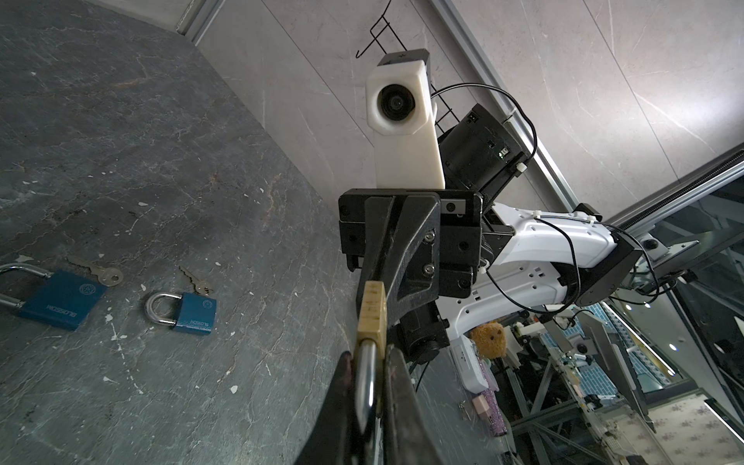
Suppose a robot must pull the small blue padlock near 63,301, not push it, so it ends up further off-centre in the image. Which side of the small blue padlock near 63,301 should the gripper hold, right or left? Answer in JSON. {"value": "left"}
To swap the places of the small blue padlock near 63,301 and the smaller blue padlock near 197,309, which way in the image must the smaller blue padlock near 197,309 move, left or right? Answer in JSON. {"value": "left"}
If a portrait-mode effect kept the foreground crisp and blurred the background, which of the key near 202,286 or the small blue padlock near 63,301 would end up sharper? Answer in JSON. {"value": "the small blue padlock"}
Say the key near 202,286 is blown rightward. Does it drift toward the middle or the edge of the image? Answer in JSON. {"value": "the middle"}
